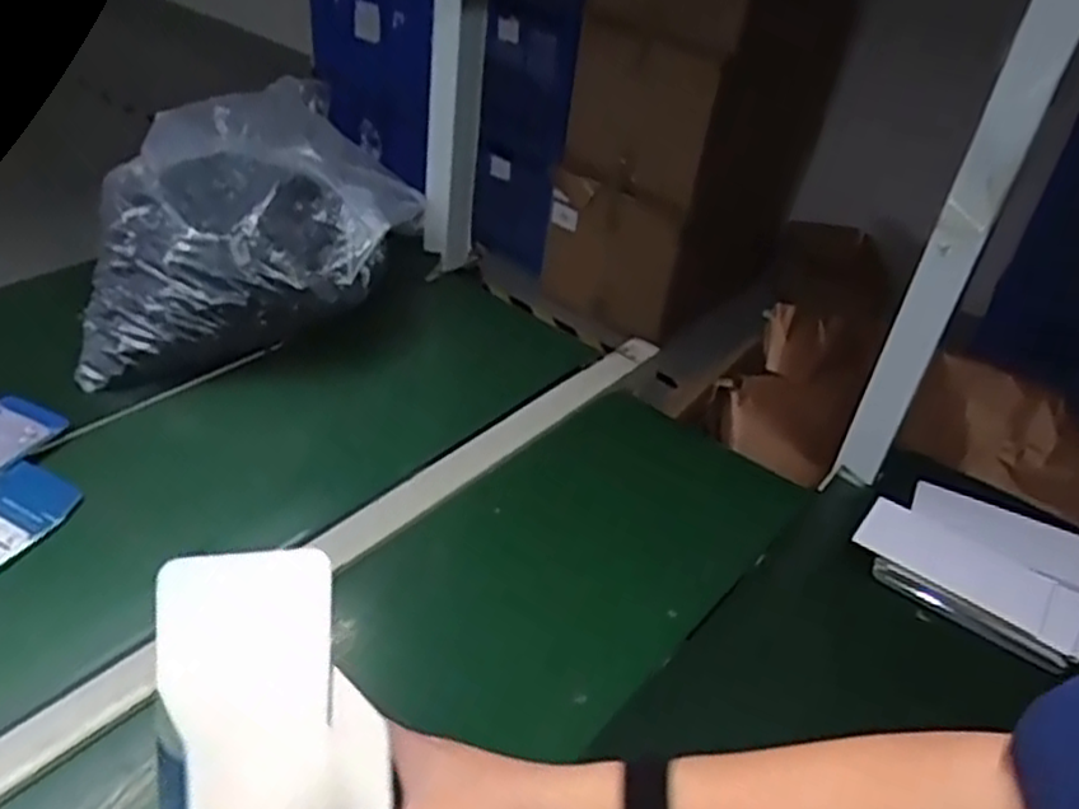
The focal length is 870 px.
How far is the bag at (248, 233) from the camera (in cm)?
95.4
